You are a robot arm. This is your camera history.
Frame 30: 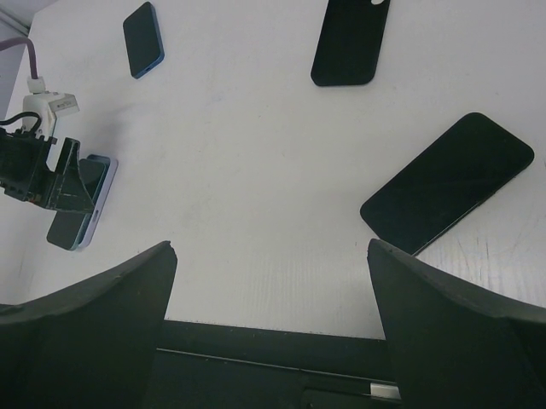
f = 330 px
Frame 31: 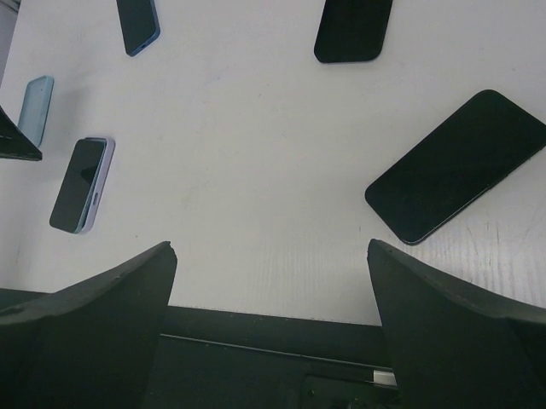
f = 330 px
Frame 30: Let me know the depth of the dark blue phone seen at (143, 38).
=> The dark blue phone seen at (143, 38) has a depth from the camera of 598mm.
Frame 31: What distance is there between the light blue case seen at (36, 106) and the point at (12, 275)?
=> The real-world distance between the light blue case seen at (36, 106) and the point at (12, 275) is approximately 331mm.
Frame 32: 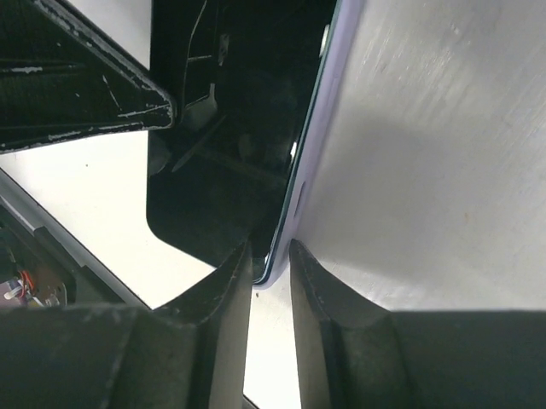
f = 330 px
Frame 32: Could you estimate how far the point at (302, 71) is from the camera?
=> From where the picture was taken, the point at (302, 71) is about 116mm away.
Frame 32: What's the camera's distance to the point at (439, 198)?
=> Measured from the camera, the point at (439, 198) is 115mm away.
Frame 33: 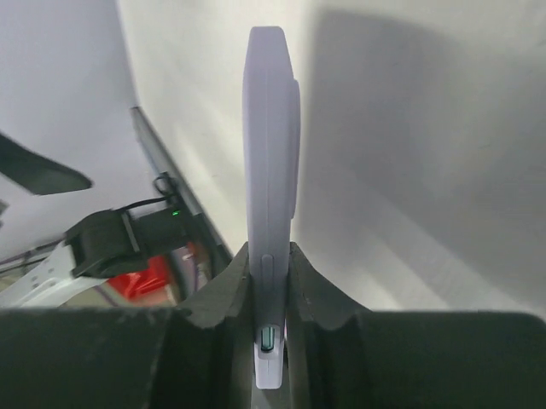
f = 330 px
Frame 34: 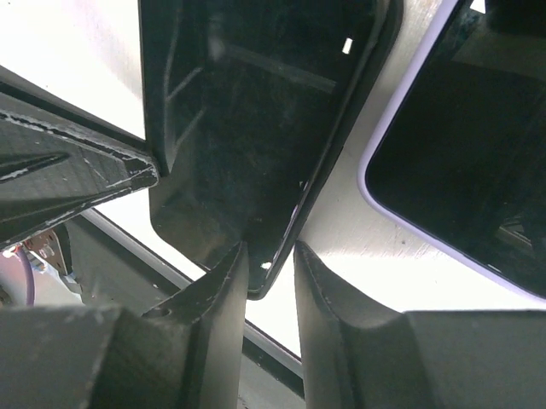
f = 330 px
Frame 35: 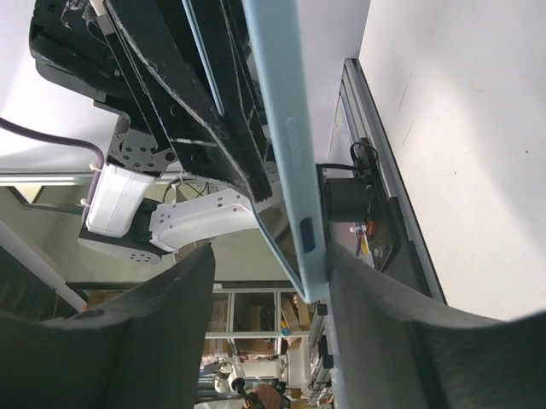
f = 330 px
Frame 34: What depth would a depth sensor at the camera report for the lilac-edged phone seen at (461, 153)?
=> The lilac-edged phone seen at (461, 153) has a depth from the camera of 87mm.
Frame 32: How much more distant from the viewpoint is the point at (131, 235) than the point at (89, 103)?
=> The depth of the point at (131, 235) exceeds that of the point at (89, 103) by 108mm.
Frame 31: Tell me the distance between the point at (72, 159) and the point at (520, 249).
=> The 3D distance between the point at (72, 159) and the point at (520, 249) comes to 611mm.
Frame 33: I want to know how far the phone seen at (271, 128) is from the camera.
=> Seen from the camera, the phone seen at (271, 128) lies at a depth of 77mm.
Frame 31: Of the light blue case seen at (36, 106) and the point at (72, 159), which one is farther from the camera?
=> Between the point at (72, 159) and the light blue case seen at (36, 106), the object deeper in the scene is the light blue case seen at (36, 106).
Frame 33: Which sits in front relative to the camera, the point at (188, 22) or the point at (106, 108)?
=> In the depth comparison of the point at (188, 22) and the point at (106, 108), the closer one is the point at (188, 22).
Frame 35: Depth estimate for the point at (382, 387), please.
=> From where the picture was taken, the point at (382, 387) is about 75mm away.
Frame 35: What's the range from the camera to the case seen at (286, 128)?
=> Looking through the camera, the case seen at (286, 128) is about 92mm away.
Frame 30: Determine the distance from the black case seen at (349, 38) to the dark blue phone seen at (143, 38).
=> A straight line from the black case seen at (349, 38) to the dark blue phone seen at (143, 38) would be 400mm long.
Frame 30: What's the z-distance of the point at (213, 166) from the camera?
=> The distance from the camera to the point at (213, 166) is 449mm.
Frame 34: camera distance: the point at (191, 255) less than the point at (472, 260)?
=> No
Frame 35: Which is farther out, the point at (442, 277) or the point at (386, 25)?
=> Of the two, the point at (442, 277) and the point at (386, 25), the farther is the point at (386, 25).
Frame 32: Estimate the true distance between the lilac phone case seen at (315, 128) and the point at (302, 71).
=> The distance separating the lilac phone case seen at (315, 128) and the point at (302, 71) is roughly 21mm.
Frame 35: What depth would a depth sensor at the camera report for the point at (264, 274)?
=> The camera sees the point at (264, 274) at a depth of 2732mm.
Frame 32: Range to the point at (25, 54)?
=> The distance between the lens and the point at (25, 54) is 102mm.
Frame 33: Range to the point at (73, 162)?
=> In camera coordinates, the point at (73, 162) has a depth of 682mm.
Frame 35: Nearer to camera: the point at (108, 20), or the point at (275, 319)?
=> Of the point at (108, 20) and the point at (275, 319), the shallower in depth is the point at (108, 20).
